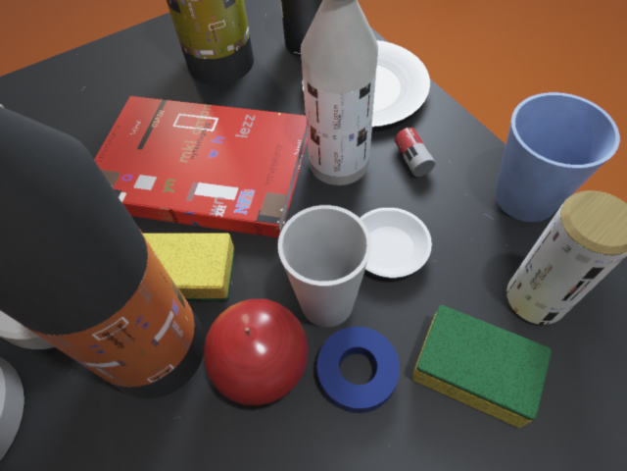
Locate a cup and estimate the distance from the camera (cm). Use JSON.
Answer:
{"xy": [555, 139], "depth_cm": 47.1}

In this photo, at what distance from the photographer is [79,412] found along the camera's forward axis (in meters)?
0.405

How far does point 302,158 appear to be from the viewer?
21.32 inches

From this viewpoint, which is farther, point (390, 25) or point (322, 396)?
point (390, 25)

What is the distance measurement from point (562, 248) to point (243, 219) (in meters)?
0.282

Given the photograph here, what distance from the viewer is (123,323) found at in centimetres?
29.4

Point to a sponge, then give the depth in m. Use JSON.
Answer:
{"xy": [483, 366], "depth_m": 0.375}

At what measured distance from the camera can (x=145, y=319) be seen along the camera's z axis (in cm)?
31.1

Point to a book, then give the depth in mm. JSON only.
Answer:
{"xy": [205, 164], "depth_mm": 513}

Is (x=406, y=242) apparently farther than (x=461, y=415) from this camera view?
Yes

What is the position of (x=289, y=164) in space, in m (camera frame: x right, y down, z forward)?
(-0.026, -0.076, 0.508)

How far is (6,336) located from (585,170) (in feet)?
1.673

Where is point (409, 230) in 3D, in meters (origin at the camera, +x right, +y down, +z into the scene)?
(0.097, -0.005, 0.478)

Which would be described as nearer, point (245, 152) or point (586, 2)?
point (245, 152)

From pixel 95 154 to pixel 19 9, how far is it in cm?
239.1

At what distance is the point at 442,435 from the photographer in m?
0.383

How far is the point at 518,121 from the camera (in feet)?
1.467

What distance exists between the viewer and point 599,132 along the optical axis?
0.432 m

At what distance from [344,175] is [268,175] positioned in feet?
0.262

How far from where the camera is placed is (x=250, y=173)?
19.82 inches
